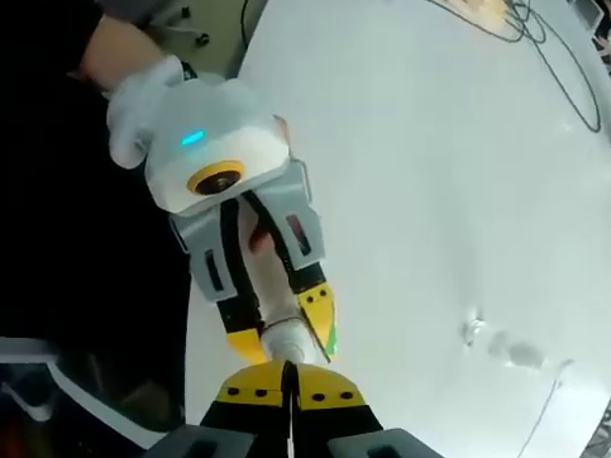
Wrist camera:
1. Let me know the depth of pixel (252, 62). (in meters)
Pixel (252, 62) sits about 0.249 meters away.
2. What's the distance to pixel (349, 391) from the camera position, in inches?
3.2 inches.
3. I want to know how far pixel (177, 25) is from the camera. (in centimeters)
Roughly 104.1 centimeters from the viewpoint.
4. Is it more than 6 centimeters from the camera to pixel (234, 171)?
Yes
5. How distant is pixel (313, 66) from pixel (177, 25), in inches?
My estimate is 56.0 inches.
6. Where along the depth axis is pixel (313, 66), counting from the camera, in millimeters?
Its depth is about 253 millimeters.
